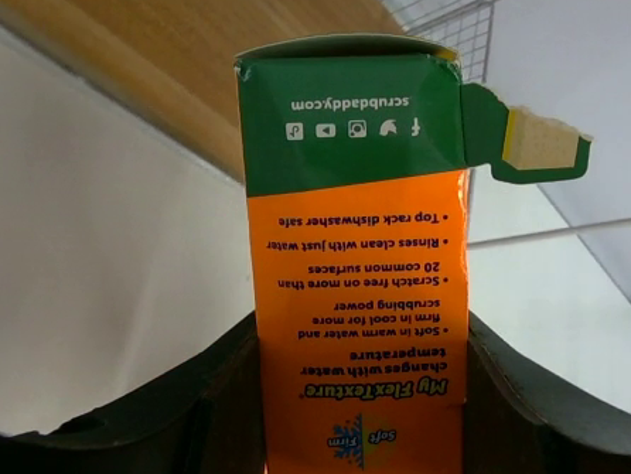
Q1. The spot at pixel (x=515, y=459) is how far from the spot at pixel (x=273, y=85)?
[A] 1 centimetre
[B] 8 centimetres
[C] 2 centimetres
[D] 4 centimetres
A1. [B] 8 centimetres

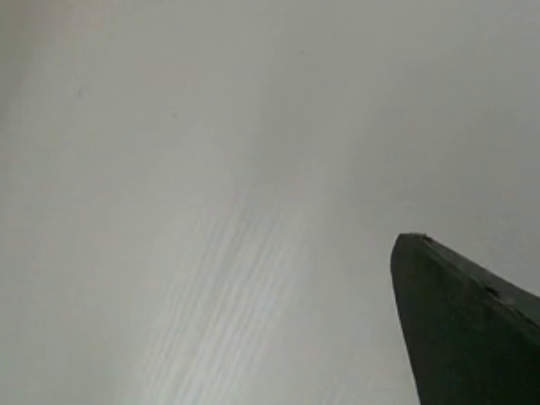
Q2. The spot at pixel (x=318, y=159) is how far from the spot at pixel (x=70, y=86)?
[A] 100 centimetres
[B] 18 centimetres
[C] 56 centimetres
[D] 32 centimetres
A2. [B] 18 centimetres

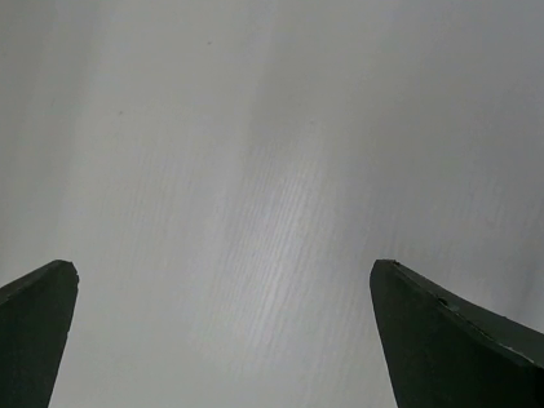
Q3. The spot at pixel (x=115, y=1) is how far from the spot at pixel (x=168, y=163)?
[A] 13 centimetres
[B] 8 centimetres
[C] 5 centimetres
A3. [A] 13 centimetres

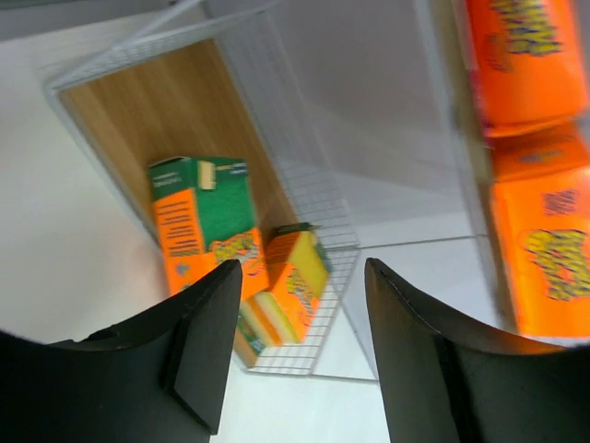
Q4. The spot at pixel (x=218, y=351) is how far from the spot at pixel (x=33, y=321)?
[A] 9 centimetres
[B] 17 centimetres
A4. [B] 17 centimetres

